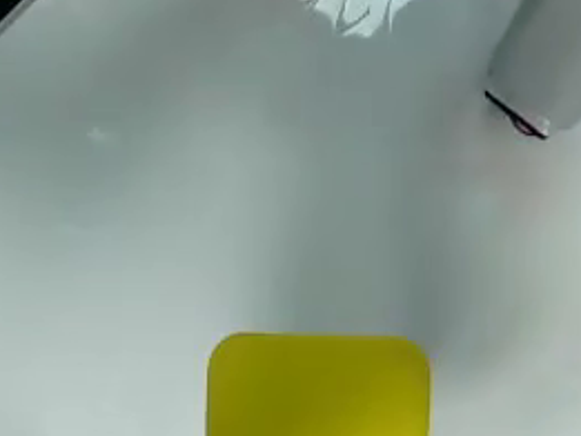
In the comparison between the spot at 370,348 and the spot at 219,232, the closer to the camera is the spot at 370,348.
The spot at 168,107 lies at roughly 233 mm from the camera.
Relative to the camera, the spot at 530,132 sits at a depth of 204 mm.
The 3D distance between the spot at 168,107 and the spot at 141,23 comes to 70 mm.
The photo places the spot at 141,23 at a depth of 255 mm.
The spot at 530,132 and the spot at 317,190 sit about 107 mm from each other.
The distance from the camera to the spot at 217,143 comes out to 223 mm.
